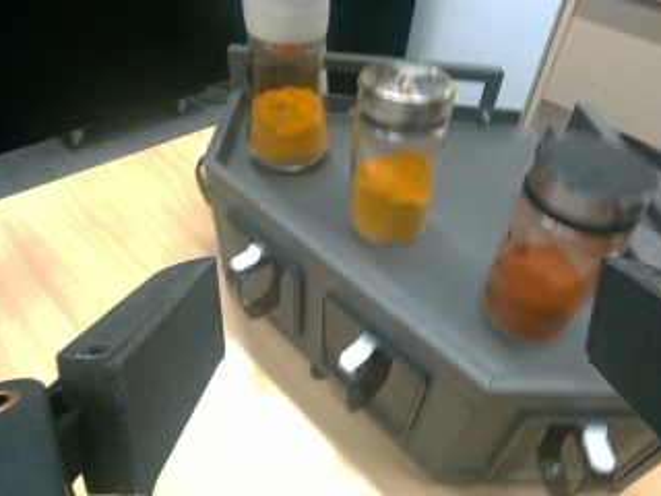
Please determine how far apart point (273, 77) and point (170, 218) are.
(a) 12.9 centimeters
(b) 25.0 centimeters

(b)

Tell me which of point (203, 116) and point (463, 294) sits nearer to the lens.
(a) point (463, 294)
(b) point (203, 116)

(a)

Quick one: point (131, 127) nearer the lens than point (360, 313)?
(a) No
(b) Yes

(a)

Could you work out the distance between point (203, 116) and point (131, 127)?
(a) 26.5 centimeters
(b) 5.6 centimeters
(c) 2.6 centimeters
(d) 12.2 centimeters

(a)

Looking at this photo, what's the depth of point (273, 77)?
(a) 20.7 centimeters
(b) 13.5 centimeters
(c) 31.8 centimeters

(c)

